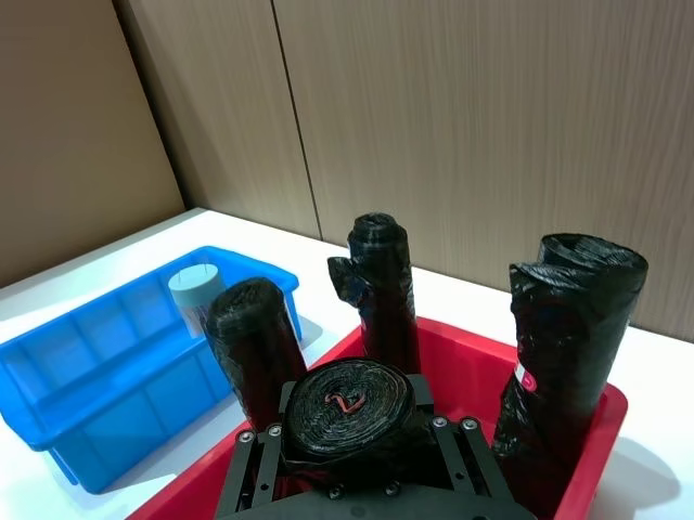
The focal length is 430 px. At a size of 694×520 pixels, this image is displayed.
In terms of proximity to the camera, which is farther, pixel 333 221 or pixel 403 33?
pixel 333 221

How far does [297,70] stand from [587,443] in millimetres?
496

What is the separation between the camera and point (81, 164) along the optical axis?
75.4 cm

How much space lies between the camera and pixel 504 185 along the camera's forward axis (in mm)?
412

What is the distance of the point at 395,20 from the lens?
1.355ft

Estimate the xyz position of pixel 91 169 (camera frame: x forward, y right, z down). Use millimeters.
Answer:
(768, -459, -166)

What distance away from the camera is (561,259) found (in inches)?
7.76

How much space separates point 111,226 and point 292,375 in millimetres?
749

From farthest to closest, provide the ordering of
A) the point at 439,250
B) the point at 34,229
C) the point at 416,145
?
the point at 34,229 > the point at 439,250 > the point at 416,145

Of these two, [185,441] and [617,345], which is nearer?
[617,345]

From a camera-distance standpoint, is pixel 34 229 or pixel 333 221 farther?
pixel 34 229

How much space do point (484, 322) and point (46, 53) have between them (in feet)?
2.549

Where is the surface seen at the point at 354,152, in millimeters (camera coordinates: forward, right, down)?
(531, 11, -135)

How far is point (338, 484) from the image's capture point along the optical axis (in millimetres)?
115

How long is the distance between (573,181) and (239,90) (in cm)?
48.2

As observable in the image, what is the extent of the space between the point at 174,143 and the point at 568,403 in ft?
2.779

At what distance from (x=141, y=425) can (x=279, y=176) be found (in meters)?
0.428

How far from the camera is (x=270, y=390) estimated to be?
21.0 centimetres

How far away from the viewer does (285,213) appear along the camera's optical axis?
69.9 centimetres

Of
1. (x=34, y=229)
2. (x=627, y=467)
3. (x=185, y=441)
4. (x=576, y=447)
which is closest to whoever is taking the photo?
(x=576, y=447)

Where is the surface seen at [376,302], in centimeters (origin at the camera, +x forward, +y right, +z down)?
(27.8, 2.1, 2.7)

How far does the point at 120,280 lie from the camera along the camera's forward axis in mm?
664

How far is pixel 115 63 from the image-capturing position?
0.754 meters
